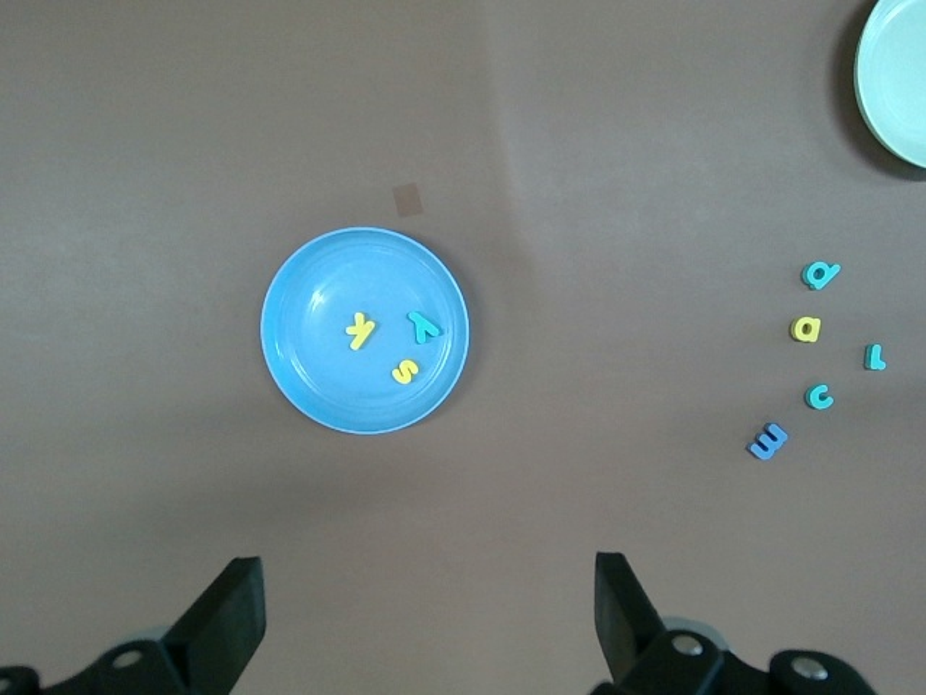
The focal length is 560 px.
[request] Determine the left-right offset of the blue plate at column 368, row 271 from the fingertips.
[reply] Estimate: 8.6cm left.
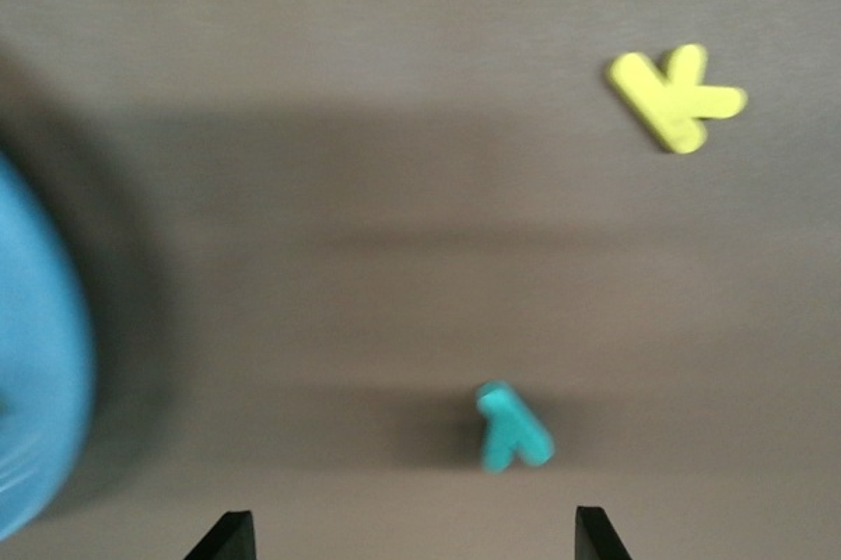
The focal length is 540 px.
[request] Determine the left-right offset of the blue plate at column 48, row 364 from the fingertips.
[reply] Estimate: 12.6cm left.
